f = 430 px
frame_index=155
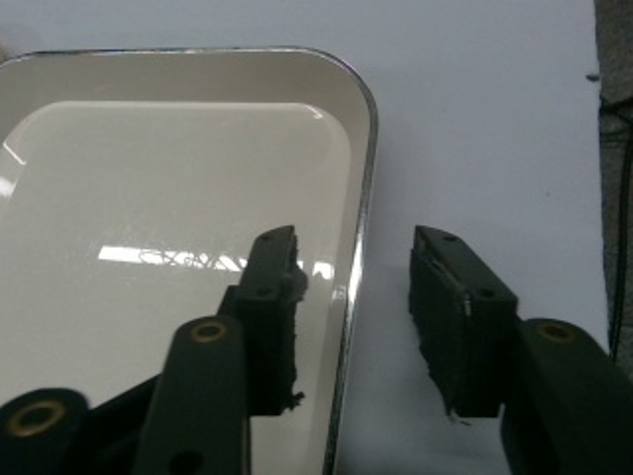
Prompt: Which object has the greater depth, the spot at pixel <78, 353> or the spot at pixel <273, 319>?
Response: The spot at pixel <78, 353>.

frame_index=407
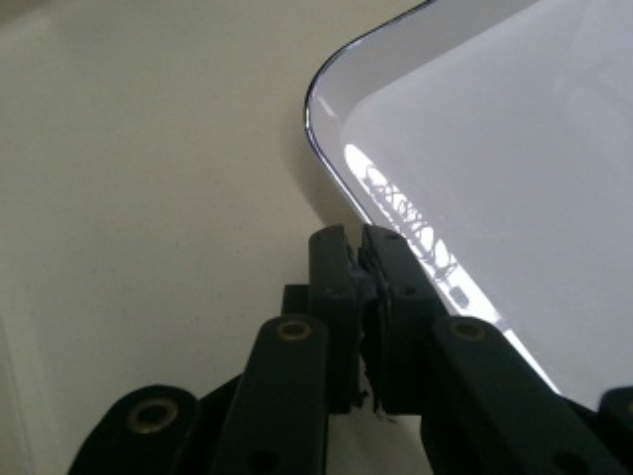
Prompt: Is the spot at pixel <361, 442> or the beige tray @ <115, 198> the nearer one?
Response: The spot at pixel <361, 442>.

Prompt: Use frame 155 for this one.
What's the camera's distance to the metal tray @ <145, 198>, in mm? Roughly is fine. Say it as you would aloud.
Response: One hundred forty-six millimetres.

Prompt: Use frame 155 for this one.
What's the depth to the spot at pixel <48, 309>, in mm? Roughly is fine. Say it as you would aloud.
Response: One hundred thirty-eight millimetres.

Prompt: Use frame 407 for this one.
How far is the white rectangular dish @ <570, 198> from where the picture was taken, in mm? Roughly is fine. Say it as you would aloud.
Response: One hundred twenty-four millimetres.

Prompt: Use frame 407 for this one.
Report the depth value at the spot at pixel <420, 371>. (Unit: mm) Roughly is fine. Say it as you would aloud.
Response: Seventy-three millimetres.

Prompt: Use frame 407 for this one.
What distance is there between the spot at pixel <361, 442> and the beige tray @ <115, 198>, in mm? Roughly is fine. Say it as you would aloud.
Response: One hundred ten millimetres.

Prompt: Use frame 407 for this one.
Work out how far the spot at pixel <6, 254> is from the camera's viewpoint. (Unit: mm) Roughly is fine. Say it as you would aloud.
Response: One hundred forty-three millimetres.

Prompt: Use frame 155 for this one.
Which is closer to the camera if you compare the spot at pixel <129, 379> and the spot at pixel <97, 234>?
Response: The spot at pixel <129, 379>.

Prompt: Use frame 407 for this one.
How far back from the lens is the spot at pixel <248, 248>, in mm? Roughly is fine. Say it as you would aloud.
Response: One hundred thirty-three millimetres.

